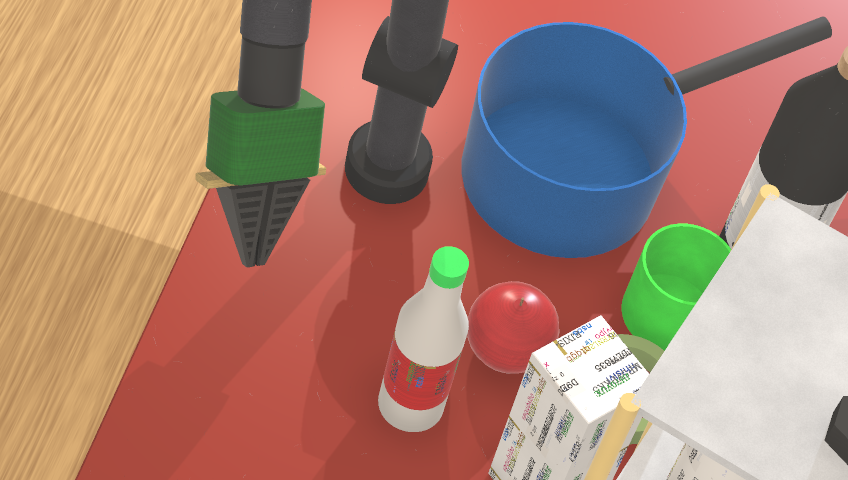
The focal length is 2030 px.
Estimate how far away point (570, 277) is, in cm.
192.6
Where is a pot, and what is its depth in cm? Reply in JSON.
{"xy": [586, 131], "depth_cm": 202.3}
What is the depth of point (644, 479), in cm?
127.5
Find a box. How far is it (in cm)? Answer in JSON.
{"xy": [568, 406], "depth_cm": 161.0}
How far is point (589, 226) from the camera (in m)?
1.894
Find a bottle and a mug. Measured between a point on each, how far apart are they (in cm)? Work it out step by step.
Bottle: at (426, 346), depth ~ 169.1 cm
Mug: at (677, 274), depth ~ 193.6 cm
Gap across the image ~ 24.7 cm
Depth gap = 193.6 - 169.1 = 24.5 cm
Straight-line distance = sqrt(gap across the image**2 + depth gap**2) = sqrt(24.7**2 + 24.5**2) = 34.8 cm
